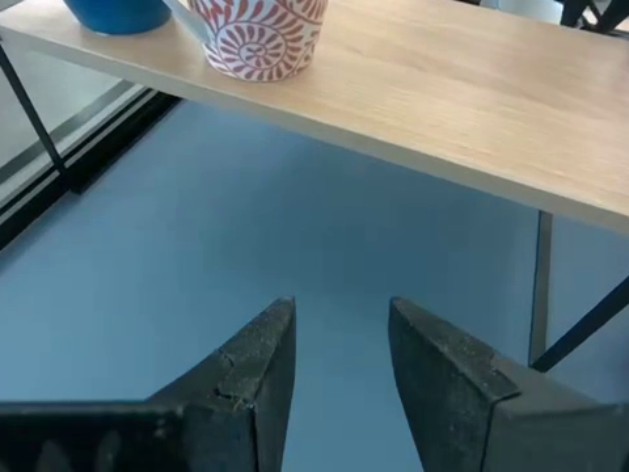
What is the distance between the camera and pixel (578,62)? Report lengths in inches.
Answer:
Approximately 11.0 in.
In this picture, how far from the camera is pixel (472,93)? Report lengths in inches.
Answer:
The camera is 9.7 in from pixel (472,93).
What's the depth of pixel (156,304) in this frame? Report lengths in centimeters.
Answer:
The camera is 30.8 cm from pixel (156,304).
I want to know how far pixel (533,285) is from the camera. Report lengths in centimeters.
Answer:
It's about 34.5 cm away.
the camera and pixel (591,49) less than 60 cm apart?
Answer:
Yes.
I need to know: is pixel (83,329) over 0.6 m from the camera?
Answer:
No.
